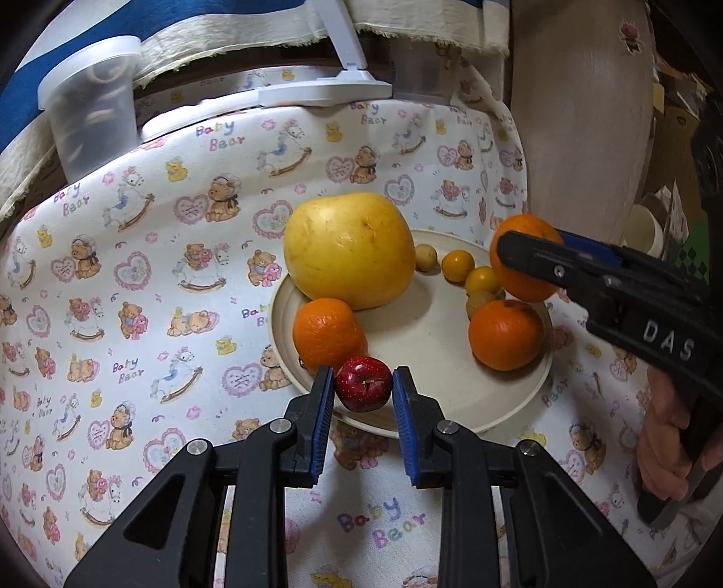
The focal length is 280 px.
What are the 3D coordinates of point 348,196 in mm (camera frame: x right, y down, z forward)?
(-7, -65, 161)

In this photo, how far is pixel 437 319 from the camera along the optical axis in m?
0.197

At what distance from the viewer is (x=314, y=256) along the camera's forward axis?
15.2 centimetres

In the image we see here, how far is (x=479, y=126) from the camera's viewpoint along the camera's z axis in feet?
0.922

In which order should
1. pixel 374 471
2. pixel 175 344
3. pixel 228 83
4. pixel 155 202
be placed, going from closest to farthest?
pixel 374 471 < pixel 155 202 < pixel 175 344 < pixel 228 83

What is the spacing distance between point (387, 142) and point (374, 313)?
168 millimetres

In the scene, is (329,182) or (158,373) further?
(329,182)

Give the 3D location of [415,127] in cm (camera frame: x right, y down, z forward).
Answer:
(5.7, -18.1, 24.3)

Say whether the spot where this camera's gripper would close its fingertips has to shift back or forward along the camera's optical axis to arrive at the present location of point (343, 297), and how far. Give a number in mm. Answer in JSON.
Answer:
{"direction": "forward", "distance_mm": 32}

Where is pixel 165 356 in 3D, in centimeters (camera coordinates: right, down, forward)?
(-15.3, 4.2, 17.6)

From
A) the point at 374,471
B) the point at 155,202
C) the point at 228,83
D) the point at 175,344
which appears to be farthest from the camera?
the point at 228,83

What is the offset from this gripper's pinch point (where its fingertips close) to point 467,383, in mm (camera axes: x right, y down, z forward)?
(67, 15, 27)

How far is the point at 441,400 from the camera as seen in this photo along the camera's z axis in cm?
15.0

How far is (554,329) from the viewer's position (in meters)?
0.204

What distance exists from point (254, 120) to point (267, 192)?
0.206 feet

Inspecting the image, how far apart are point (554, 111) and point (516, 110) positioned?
2.34 inches

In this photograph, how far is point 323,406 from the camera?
9.0 centimetres

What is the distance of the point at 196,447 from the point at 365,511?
90 mm

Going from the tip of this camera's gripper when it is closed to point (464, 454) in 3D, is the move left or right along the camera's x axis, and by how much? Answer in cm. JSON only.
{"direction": "right", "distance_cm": 2.8}

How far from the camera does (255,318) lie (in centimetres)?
20.7

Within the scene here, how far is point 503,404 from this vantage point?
0.428ft

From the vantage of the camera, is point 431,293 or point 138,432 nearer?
point 138,432

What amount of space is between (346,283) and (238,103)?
20.6 centimetres

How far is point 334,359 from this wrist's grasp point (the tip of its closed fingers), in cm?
1.7

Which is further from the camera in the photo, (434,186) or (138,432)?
(434,186)

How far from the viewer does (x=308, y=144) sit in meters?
0.201

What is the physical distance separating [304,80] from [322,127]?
13.3cm
